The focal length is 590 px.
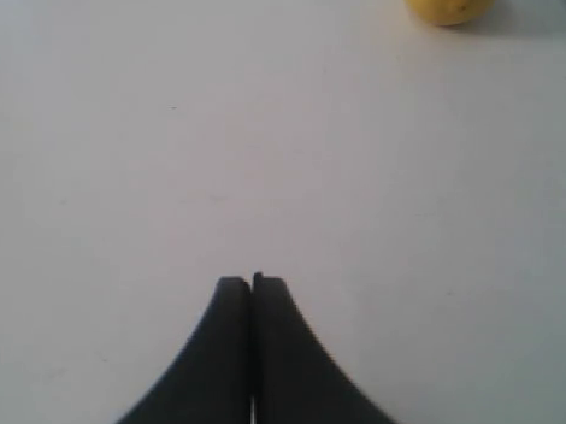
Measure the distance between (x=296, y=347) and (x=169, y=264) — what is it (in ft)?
0.550

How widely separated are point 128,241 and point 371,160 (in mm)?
119

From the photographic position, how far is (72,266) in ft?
0.816

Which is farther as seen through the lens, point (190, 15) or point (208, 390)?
point (190, 15)

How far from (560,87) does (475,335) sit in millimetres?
158

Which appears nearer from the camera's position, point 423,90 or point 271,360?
point 271,360

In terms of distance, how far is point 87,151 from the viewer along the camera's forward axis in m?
0.291

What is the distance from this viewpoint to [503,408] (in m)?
0.215

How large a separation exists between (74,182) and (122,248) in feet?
0.161

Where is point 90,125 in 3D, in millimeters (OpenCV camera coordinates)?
(-101, -45, 302)

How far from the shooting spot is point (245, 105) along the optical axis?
1.019 ft

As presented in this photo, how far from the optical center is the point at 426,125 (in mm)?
300

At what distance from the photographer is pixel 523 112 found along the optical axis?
30.6cm

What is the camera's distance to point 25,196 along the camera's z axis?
27.3cm

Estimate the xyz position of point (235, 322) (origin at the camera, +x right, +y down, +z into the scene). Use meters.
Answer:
(-0.008, 0.018, 0.097)

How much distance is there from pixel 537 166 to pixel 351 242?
0.098 metres

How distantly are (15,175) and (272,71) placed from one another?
14.6cm

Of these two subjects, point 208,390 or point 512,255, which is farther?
point 512,255

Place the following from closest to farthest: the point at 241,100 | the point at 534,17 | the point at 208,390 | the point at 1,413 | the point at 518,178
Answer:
the point at 208,390, the point at 1,413, the point at 518,178, the point at 241,100, the point at 534,17

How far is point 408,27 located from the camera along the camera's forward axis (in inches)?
13.84

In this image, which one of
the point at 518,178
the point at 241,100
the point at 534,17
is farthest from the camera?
the point at 534,17

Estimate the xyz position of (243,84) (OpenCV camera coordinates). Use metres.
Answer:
(-0.021, -0.070, 0.321)

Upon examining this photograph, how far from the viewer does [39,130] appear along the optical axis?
0.301m
